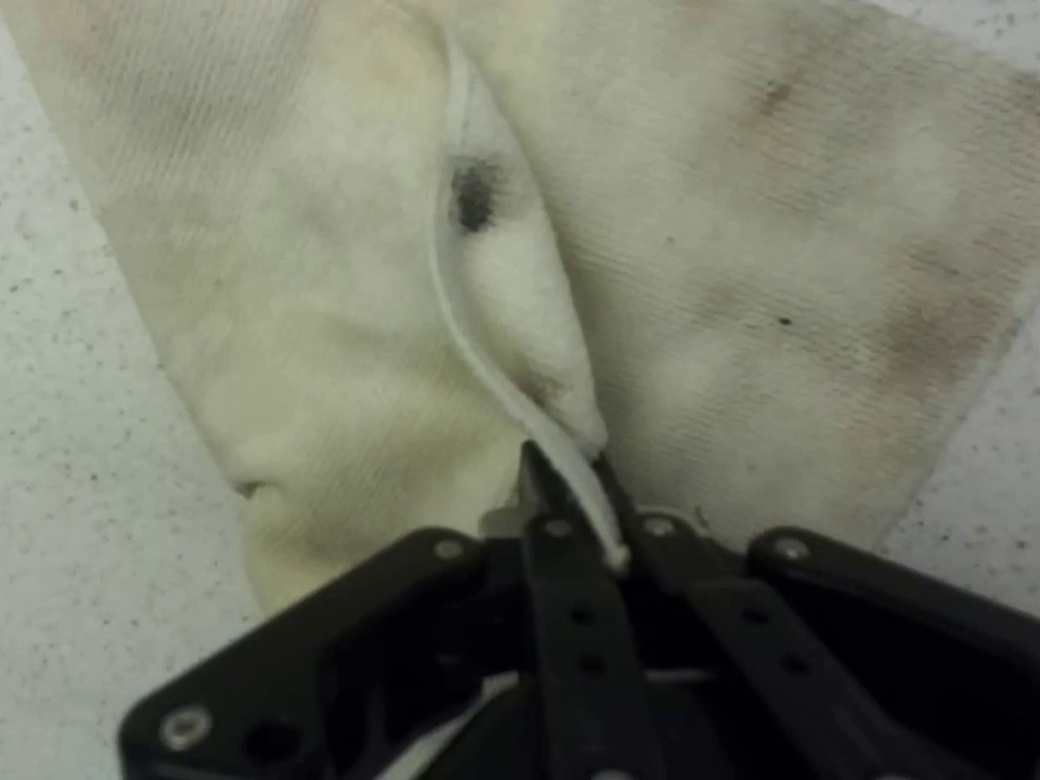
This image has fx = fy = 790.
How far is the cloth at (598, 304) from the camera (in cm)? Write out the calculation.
Actual span: about 21.0 cm
Opposite edges: (138, 304), (1031, 304)
Span in the image = 1031 - 138 = 893 px
Distance from the camera = focal length * actual span / span in the image = 790 * 21.0 / 893 = 18.6 cm
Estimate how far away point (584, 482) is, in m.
0.145
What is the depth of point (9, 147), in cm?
20.0
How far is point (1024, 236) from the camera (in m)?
0.175
